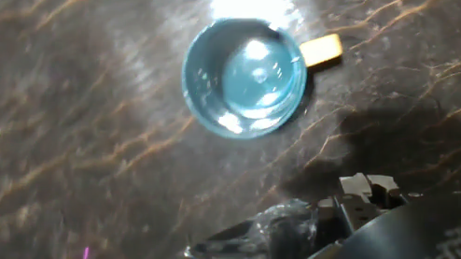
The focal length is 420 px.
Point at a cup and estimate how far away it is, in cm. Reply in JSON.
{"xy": [245, 64], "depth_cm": 37.2}
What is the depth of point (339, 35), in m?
0.372
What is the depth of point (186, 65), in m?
0.344
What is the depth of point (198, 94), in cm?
35.7
